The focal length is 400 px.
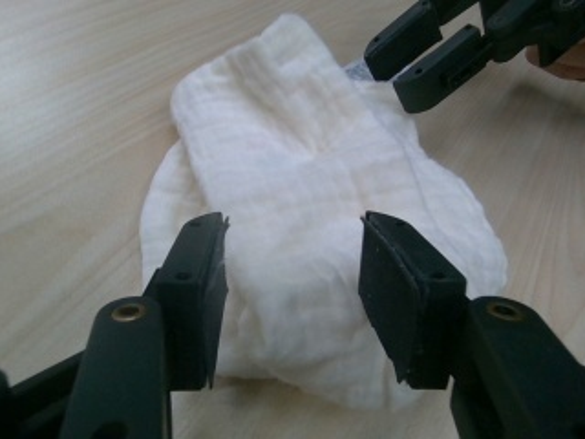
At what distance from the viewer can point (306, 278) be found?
0.363ft

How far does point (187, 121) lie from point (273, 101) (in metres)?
0.038

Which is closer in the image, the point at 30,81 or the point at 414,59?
the point at 30,81

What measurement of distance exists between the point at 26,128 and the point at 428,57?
0.187m

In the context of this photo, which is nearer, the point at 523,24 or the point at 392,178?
the point at 392,178

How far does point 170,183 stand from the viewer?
16.7cm

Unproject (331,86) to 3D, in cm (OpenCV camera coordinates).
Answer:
(1.6, -5.6, 16.9)

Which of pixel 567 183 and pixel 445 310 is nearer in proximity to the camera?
pixel 445 310

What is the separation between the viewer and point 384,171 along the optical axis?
0.483 ft

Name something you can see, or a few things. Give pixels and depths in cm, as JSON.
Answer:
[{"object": "cloth", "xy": [298, 156], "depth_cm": 16.2}]

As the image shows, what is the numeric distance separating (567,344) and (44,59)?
11.06 inches

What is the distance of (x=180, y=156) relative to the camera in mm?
175

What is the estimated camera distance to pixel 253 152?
158 mm

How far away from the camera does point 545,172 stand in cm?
23.6

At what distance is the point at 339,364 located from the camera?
108 mm

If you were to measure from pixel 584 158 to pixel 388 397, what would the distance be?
21.3 centimetres

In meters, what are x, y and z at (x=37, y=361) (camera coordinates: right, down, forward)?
(-0.082, 0.046, 0.120)

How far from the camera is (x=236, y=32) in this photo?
0.253m
